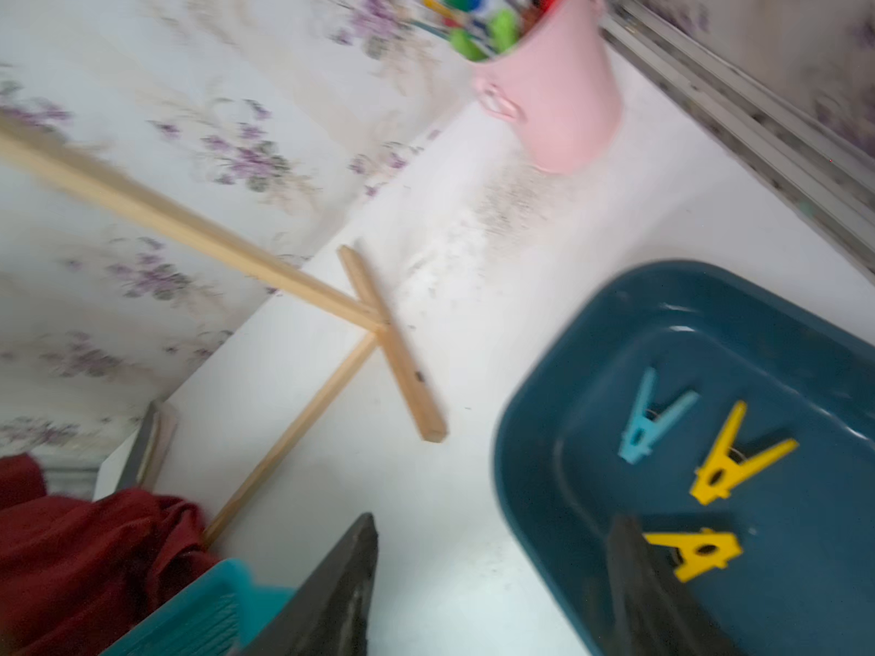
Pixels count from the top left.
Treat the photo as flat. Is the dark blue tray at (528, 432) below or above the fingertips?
above
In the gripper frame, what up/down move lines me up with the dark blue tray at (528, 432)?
7.2 centimeters down
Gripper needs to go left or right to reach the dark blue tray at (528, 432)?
right
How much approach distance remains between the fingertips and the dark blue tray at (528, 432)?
11.7 centimeters
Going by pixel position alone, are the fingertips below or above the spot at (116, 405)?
below
